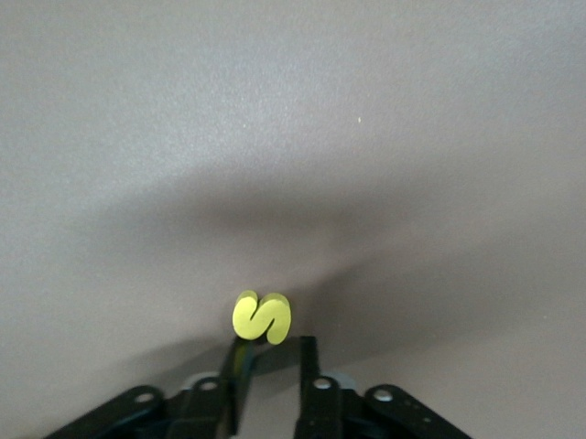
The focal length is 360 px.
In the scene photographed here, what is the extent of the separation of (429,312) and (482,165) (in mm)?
71

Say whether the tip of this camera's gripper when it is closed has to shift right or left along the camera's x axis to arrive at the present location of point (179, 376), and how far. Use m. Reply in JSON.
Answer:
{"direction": "left", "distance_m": 0.042}

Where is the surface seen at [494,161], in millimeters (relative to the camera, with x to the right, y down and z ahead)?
(90, -28, 159)

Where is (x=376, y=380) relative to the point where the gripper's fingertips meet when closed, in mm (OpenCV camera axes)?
(49, 12, 4)

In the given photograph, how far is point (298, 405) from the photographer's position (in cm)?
16.6

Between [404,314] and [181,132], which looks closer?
[181,132]

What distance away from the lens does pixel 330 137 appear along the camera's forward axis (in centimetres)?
15.0

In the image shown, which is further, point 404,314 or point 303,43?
point 404,314

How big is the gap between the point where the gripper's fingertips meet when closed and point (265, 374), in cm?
0.8

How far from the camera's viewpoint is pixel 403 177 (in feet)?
0.51

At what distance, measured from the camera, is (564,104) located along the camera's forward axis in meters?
0.16

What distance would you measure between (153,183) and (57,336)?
0.256ft

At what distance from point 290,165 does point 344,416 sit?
0.311 ft

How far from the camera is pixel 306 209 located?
15.3 centimetres

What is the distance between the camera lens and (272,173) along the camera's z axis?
0.490ft

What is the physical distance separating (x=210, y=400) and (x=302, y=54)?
132 millimetres

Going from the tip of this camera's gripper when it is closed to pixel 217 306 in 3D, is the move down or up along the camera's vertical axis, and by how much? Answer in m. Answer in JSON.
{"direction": "up", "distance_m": 0.026}

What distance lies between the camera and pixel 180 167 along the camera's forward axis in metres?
0.15

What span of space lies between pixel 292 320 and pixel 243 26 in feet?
0.41

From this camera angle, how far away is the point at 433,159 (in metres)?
0.16

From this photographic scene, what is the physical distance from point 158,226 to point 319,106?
8.4cm

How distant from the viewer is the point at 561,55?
155 millimetres

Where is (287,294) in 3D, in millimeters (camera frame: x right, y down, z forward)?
(-4, 32, 158)

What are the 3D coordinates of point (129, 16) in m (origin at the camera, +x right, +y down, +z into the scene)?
(-0.064, -0.080, 0.136)
